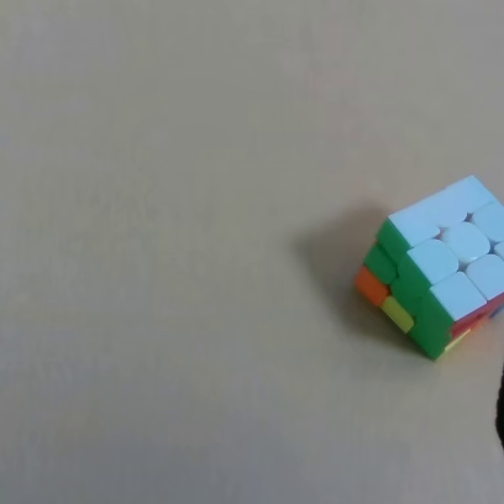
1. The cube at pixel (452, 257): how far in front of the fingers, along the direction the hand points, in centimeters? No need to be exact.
20 centimeters
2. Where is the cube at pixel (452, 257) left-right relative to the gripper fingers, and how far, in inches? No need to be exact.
right by 5 inches
